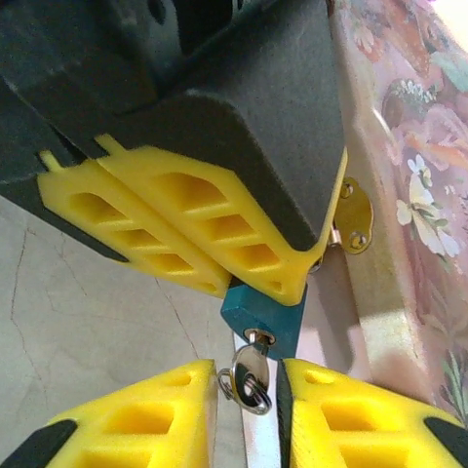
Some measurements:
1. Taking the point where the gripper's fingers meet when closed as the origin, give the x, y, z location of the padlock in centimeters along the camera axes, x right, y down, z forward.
[0.3, -1.5, -0.1]
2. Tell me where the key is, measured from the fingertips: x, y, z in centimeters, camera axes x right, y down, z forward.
[0.1, -0.3, -0.1]
